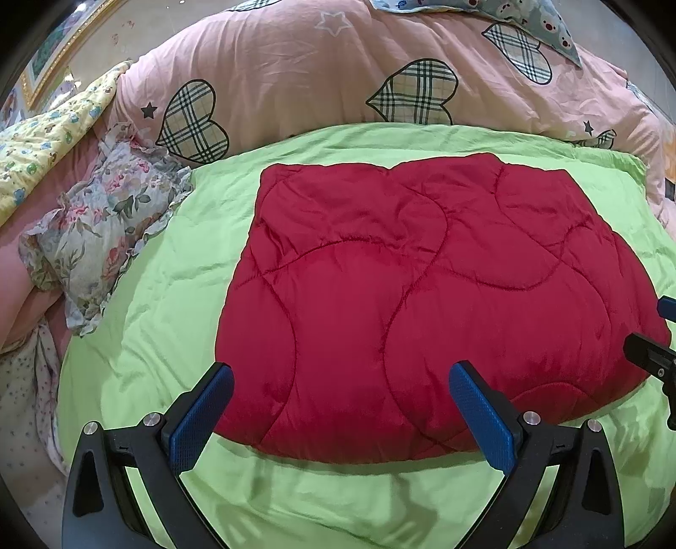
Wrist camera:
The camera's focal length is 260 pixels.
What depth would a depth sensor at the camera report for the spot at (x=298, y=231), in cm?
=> 25.6 cm from the camera.
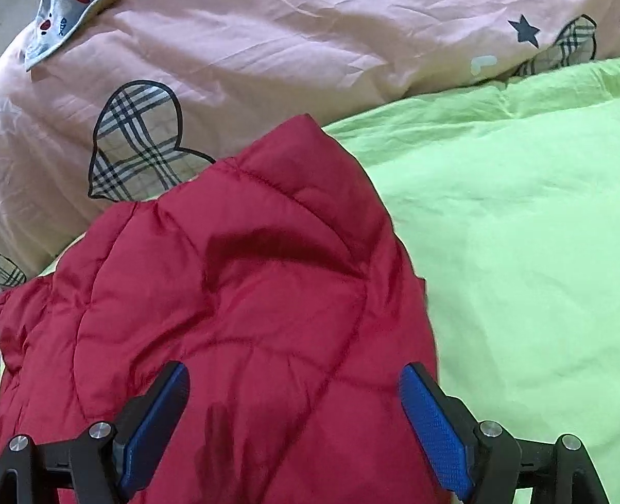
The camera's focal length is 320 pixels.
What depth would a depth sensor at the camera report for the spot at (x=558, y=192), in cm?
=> 20.0 cm from the camera.
